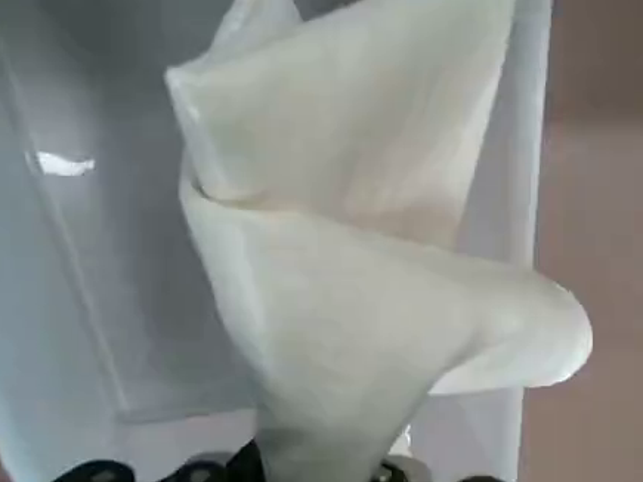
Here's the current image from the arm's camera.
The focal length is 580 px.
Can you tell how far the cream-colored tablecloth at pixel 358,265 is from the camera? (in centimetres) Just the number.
11.5
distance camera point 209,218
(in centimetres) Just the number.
10.9
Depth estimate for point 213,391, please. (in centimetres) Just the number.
38.1
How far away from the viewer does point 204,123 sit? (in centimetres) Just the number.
10.7
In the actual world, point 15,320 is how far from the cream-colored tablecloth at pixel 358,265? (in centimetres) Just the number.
23.8
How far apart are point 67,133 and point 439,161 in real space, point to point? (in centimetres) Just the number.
22.6
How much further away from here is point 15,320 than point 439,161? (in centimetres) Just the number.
14.7
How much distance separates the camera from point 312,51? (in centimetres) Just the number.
11.9
